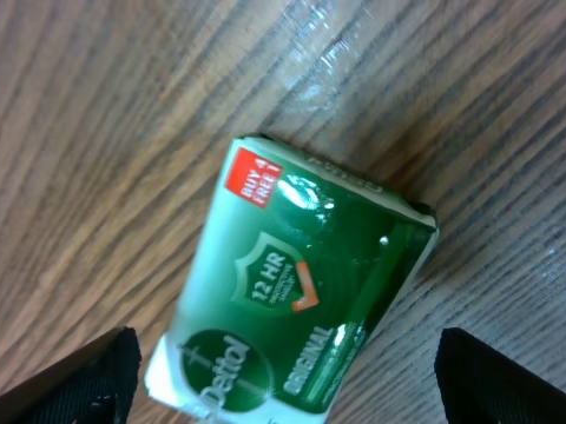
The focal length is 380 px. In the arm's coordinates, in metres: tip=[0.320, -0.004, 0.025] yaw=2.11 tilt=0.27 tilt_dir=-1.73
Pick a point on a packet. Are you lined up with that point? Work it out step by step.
Packet: pixel (315, 245)
Where the gripper would land: (282, 346)
Gap right in the image ≈ 0.008 m
Gap up in the image ≈ 0.027 m
Image right, in the arm's axes = (cos(yaw), sin(yaw)) = (cos(2.11), sin(2.11)) = (-0.513, 0.858)
Image up, in the arm's axes = (-sin(yaw), cos(yaw)) = (-0.858, -0.513)
Move = gap right · image right + gap up · image up = 0.008 · (-0.513, 0.858) + 0.027 · (-0.858, -0.513) = (-0.027, -0.007) m
Target = tip + move = (0.320, -0.004) + (-0.027, -0.007) = (0.293, -0.011) m
Length of the move = √((-0.027)² + (-0.007)²) = 0.028 m
Lined up (within 0.02 m)? 0.028 ≥ 0.02, so no
